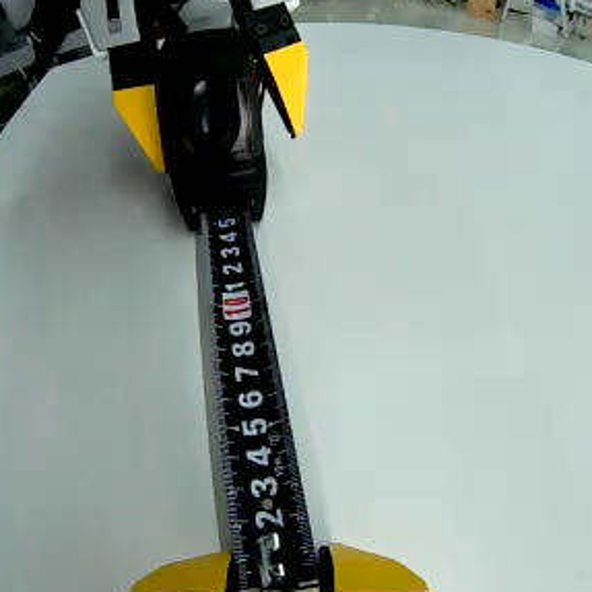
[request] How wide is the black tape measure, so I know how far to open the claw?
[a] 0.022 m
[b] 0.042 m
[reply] [a]
